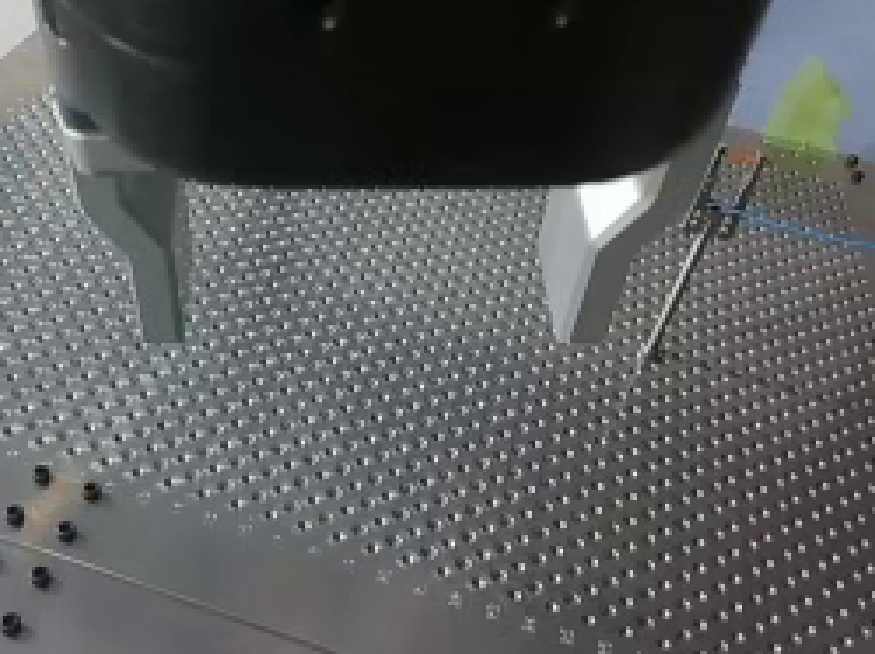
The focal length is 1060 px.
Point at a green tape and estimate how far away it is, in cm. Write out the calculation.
Pixel: (810, 113)
Opposite edges: (797, 146), (827, 71)
Apparent size = √((827 - 797)² + (146 - 71)²) = 81 px
Actual size ≈ 7.6 cm
Distance = focal length · actual size / apparent size = 1060 · 7.6 / 81 = 99.5 cm
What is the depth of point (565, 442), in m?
0.68
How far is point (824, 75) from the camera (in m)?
1.03
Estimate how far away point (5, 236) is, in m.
0.76
